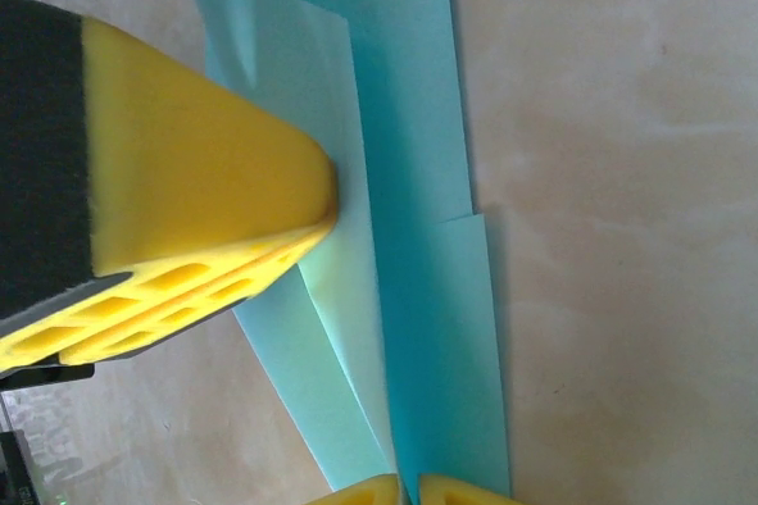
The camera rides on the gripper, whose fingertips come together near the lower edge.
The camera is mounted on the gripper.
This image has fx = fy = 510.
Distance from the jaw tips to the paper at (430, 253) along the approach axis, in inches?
roughly 0.8in
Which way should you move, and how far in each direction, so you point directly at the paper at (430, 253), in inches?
0.1in right, then 1.6in up
